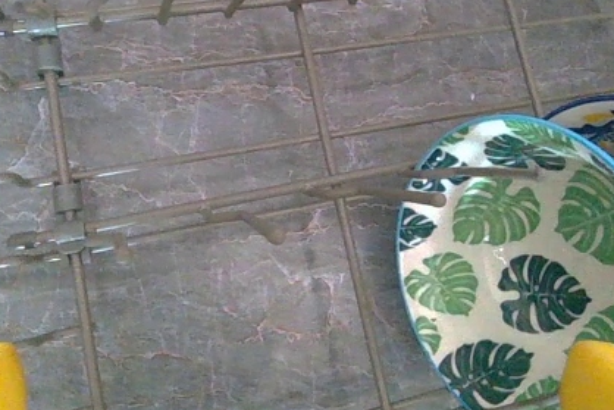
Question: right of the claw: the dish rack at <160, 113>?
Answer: No

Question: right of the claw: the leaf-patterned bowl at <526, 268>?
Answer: Yes

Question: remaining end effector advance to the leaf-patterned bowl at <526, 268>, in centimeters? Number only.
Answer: 13.5

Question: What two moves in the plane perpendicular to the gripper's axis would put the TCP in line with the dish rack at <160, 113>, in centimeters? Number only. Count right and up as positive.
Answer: -6.3, -2.9

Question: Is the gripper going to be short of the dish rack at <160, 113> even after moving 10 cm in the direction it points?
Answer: Yes

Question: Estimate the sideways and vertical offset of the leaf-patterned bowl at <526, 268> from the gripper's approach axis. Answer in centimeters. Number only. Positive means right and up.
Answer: 10.2, -8.2

